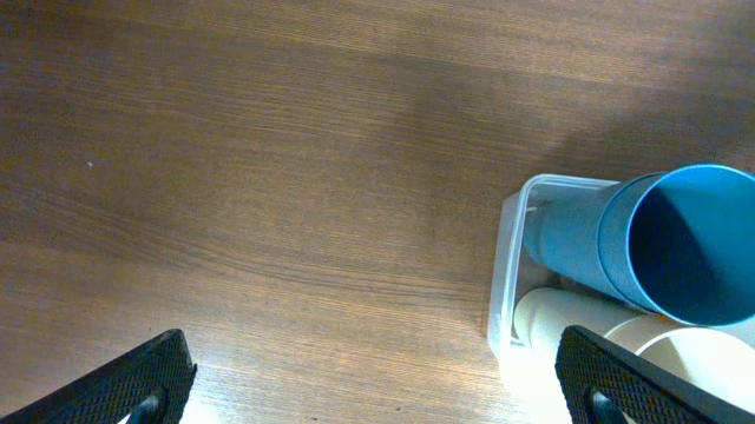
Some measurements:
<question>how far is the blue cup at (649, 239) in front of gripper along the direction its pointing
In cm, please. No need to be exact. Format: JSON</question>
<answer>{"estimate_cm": 19}</answer>
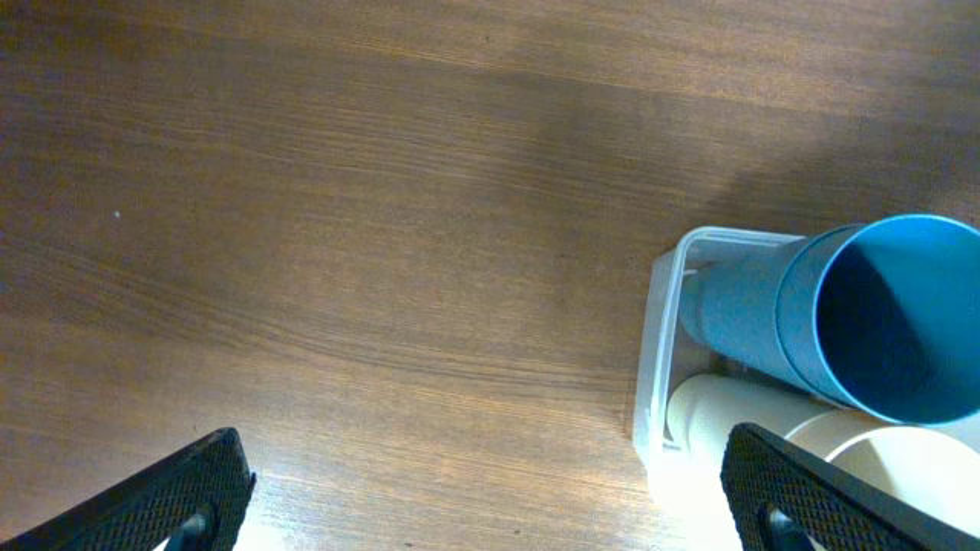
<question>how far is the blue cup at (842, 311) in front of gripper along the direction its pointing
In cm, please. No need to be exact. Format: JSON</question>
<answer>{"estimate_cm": 19}</answer>
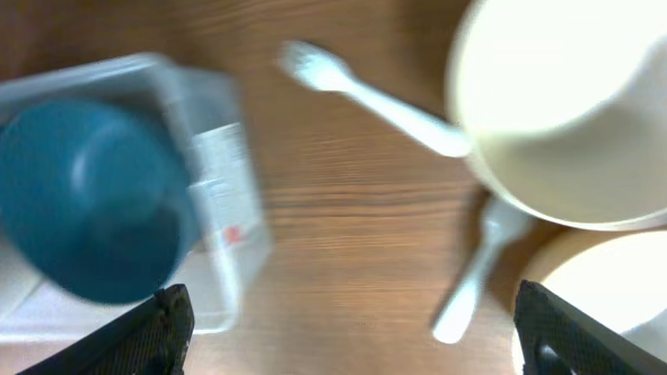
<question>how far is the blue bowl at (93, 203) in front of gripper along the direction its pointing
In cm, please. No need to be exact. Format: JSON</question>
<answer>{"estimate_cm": 23}</answer>
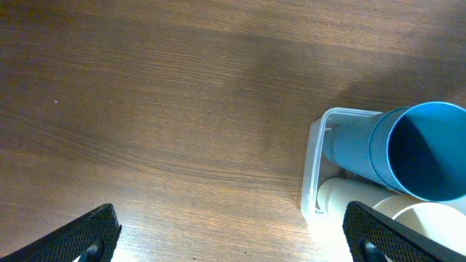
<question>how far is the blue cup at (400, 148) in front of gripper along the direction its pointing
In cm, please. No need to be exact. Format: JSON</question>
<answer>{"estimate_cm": 19}</answer>
